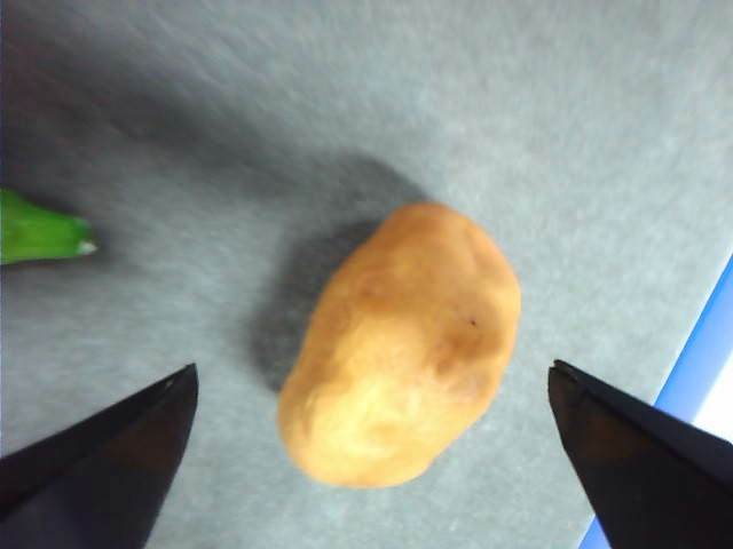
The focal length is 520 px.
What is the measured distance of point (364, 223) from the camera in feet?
0.62

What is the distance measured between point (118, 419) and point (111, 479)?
1.1 cm

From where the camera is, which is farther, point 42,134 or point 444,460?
point 444,460

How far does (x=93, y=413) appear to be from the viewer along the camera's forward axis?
7.40 inches

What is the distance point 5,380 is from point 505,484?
19.4 cm

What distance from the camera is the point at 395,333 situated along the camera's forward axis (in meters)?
0.14

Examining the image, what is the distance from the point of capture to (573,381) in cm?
11.9

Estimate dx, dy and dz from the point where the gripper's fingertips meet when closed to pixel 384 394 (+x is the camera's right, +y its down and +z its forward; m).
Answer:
(0.003, 0.006, 0.011)

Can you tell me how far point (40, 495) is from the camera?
0.253 ft

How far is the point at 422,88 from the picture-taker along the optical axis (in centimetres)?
18.1

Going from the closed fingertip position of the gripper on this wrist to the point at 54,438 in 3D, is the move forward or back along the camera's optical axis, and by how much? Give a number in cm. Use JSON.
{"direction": "back", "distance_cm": 4.0}

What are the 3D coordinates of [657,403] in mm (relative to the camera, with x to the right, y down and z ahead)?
(120, 55, 223)

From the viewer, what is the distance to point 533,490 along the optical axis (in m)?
0.22

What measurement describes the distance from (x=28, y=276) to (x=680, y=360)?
25.1cm

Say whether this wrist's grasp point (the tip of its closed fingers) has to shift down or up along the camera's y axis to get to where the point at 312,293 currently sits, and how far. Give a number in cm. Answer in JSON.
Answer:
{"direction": "up", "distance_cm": 2.0}

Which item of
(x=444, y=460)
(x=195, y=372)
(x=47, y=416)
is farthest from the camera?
(x=444, y=460)

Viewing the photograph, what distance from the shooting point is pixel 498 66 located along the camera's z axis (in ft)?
0.60

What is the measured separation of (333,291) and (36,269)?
0.339 feet

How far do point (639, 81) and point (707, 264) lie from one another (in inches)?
3.10

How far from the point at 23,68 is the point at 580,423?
19.0 centimetres

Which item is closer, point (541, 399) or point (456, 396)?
point (456, 396)

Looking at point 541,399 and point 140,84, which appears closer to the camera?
point 140,84

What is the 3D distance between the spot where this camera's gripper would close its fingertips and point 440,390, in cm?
2.5

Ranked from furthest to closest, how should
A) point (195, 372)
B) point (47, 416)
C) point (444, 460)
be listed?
point (444, 460), point (47, 416), point (195, 372)

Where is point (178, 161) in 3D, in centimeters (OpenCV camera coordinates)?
(-6.6, -3.8, 17.5)

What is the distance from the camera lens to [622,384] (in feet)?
0.71

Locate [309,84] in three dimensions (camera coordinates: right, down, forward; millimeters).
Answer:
(-22, -65, 176)
